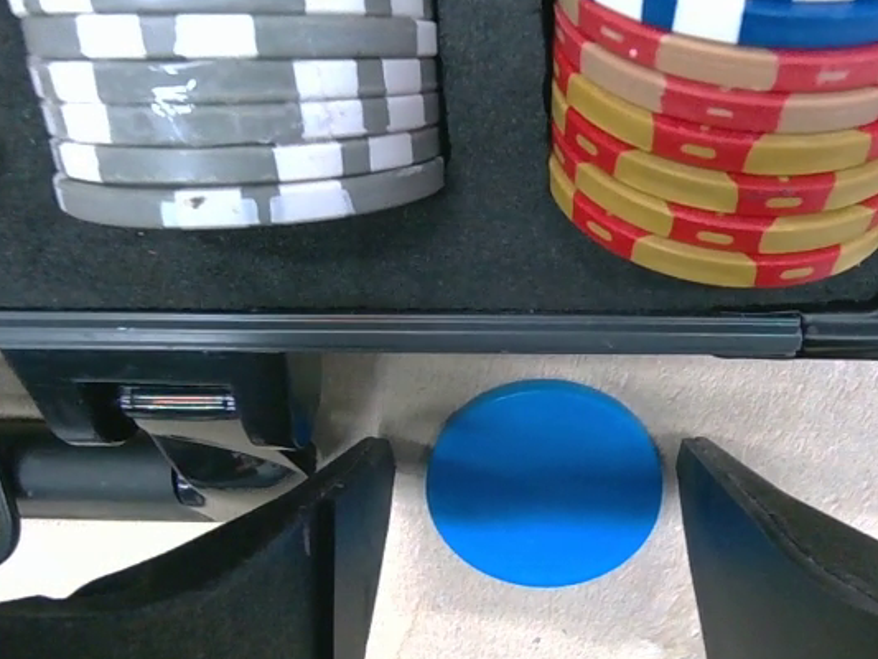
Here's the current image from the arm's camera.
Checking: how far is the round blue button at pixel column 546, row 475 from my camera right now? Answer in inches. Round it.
Approx. 6 inches
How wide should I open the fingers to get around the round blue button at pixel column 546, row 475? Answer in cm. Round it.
Approx. 5 centimetres
